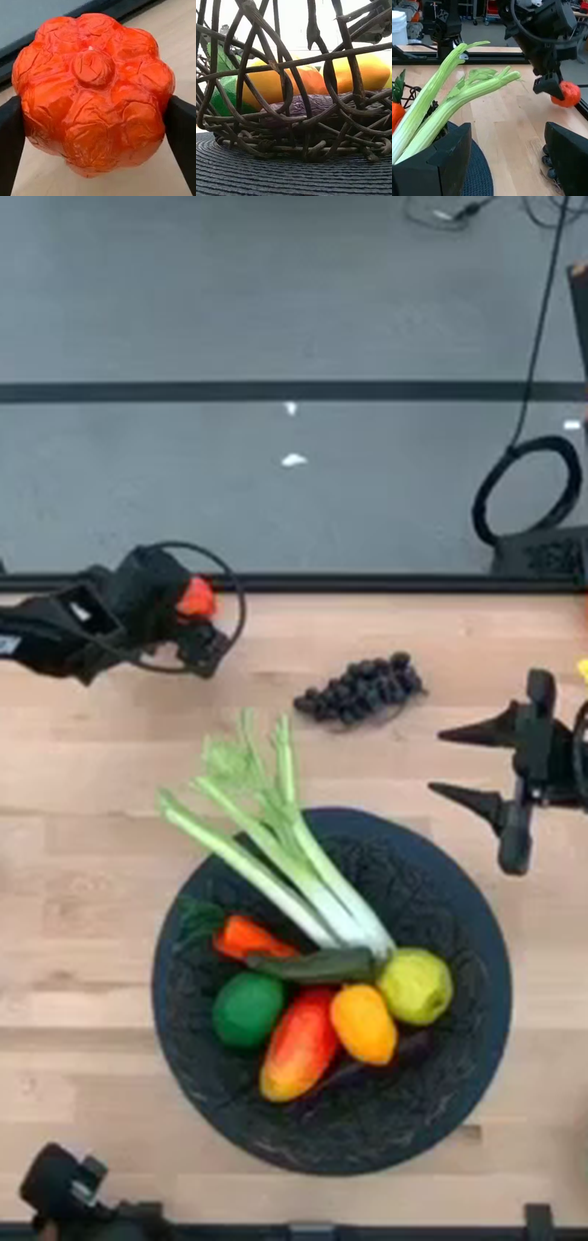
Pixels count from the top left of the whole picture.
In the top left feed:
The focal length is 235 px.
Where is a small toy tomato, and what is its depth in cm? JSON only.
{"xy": [93, 92], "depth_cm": 8.7}
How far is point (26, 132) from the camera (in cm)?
9.8
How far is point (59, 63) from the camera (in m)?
0.095
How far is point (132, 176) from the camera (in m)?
0.134
